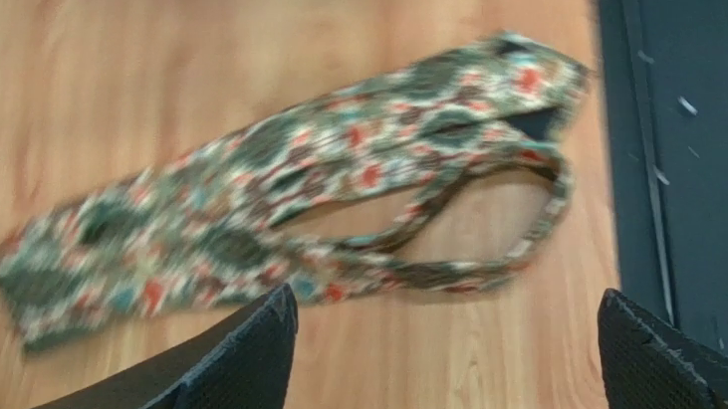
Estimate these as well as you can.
Tell me the distance from the camera to the point at (652, 396).

Approximately 4.1 inches.

Depth of the point at (226, 182) from the viewer?

Around 16.0 inches.

Any idea how far the point at (531, 41) is from the point at (255, 157)?

That's roughly 7.1 inches.

